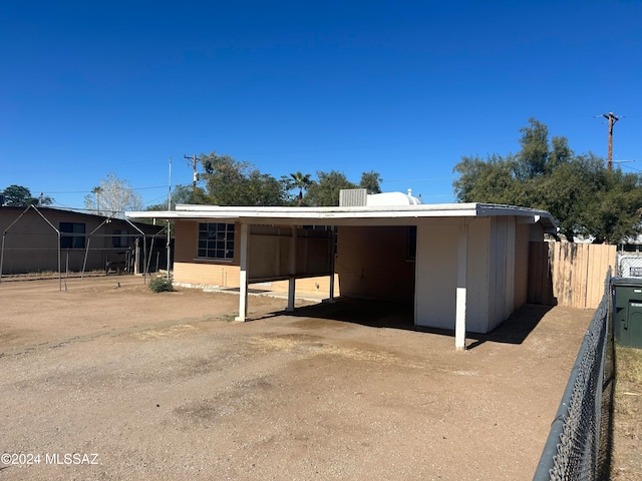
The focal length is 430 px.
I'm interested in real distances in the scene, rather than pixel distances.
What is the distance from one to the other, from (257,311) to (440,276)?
4979 mm

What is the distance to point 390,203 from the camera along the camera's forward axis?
1370cm

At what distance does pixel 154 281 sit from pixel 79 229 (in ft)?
32.4

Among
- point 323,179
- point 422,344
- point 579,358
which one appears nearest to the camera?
point 579,358

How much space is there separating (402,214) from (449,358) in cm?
250

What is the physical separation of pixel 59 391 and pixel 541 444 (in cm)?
533

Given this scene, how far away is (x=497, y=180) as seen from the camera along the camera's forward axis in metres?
24.0

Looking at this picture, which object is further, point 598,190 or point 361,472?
point 598,190

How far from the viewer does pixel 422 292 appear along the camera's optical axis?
9.60 metres

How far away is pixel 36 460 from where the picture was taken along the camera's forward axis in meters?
3.55

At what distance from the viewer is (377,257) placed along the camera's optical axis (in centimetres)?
1364

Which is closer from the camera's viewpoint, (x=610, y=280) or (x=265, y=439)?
(x=265, y=439)

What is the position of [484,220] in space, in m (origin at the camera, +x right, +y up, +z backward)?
(3.33, 0.40, -8.80)

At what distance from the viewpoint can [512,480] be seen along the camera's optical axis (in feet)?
11.0

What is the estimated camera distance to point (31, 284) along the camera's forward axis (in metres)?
17.0

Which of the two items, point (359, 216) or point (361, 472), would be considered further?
point (359, 216)

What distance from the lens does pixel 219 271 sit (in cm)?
1627

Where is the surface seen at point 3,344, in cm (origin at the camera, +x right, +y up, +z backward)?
(-554, -181, -751)

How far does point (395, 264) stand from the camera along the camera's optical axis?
527 inches

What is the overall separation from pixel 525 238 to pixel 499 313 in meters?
4.01

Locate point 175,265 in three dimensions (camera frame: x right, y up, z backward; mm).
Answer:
(-5817, -979, -17141)

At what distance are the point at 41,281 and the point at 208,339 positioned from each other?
550 inches

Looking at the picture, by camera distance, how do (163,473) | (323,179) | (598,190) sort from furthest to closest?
(323,179)
(598,190)
(163,473)
